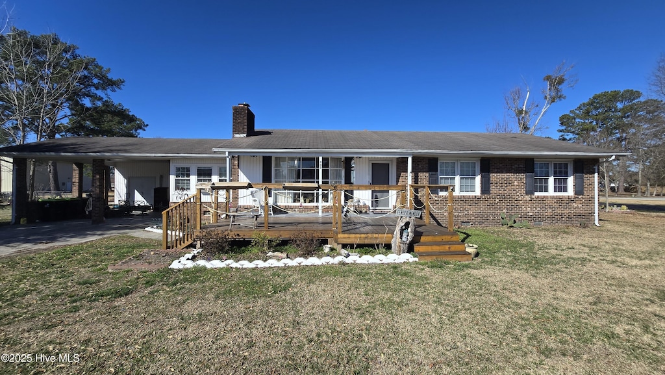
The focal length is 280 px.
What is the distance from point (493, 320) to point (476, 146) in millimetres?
8910

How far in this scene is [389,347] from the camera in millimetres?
2859

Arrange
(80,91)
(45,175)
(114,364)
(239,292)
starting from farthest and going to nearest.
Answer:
(45,175), (80,91), (239,292), (114,364)

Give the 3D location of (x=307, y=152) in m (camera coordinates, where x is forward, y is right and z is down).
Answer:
(9.45, -0.85, -1.19)

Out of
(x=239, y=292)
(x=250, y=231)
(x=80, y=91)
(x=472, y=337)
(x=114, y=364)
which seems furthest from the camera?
(x=80, y=91)

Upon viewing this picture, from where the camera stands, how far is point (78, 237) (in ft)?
27.8

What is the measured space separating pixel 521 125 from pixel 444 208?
23.1 m

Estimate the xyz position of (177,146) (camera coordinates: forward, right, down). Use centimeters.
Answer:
(1291, -718, -190)

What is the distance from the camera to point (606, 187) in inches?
709

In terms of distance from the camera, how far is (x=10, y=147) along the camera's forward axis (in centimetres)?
1103

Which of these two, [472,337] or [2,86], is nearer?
[472,337]

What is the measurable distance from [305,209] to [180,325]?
7.37 meters

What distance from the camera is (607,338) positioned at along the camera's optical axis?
120 inches

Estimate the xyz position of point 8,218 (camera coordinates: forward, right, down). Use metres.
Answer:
(12.42, -14.44, 1.39)

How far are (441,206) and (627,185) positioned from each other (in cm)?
5567

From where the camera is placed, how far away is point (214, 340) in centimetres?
294

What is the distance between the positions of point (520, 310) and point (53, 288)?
6868 millimetres

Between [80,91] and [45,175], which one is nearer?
[80,91]

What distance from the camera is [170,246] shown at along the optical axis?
21.8ft

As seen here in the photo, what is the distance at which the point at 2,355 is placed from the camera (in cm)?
265

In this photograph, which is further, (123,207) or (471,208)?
(123,207)

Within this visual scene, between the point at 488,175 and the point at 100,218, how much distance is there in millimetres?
15438

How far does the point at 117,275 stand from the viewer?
193 inches
